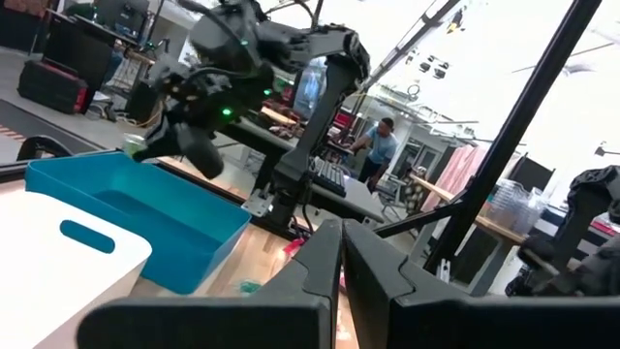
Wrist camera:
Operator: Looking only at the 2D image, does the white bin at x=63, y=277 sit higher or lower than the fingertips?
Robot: lower
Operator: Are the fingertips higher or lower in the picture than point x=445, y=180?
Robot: lower
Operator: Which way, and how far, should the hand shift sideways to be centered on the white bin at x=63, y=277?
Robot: left by 25.8 centimeters
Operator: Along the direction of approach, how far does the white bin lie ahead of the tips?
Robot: roughly 15.8 centimeters
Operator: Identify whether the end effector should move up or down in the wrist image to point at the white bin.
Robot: down
